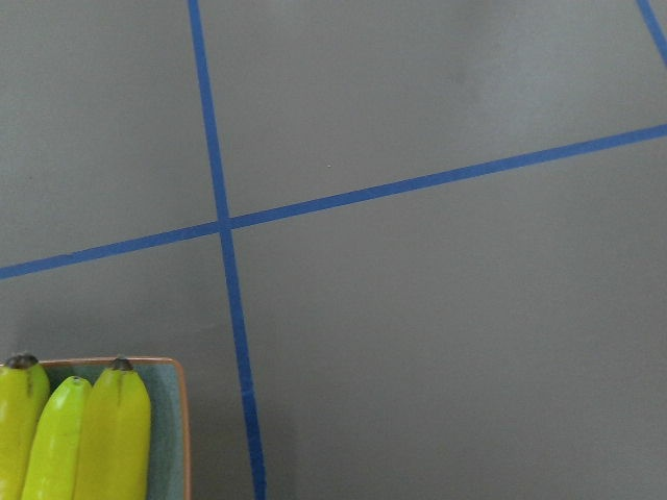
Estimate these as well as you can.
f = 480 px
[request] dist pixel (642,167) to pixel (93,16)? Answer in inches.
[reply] 20
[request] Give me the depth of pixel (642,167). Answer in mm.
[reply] 394
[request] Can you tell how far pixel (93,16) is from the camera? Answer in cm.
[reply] 47
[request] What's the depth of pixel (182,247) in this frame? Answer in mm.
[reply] 404
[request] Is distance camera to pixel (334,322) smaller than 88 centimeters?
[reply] yes
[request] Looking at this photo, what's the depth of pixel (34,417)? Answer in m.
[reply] 0.31
